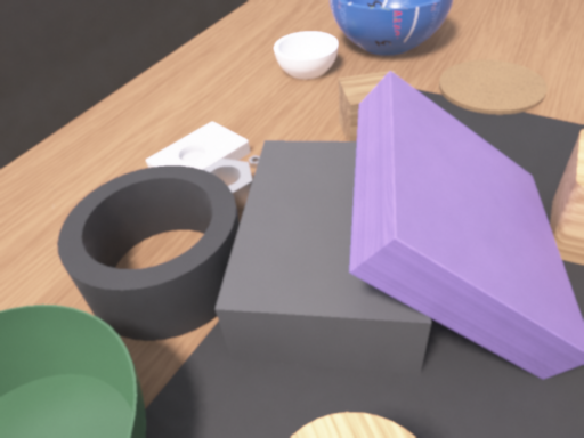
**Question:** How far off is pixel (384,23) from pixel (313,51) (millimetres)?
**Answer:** 87

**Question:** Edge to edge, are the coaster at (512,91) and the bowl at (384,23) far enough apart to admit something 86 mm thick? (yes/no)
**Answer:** no

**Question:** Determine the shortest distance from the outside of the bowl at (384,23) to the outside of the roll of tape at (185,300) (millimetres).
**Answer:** 246

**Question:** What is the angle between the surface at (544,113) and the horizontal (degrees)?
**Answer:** 3

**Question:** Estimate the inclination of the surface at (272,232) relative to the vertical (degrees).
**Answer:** 90

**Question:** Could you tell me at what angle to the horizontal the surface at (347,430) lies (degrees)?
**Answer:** 0

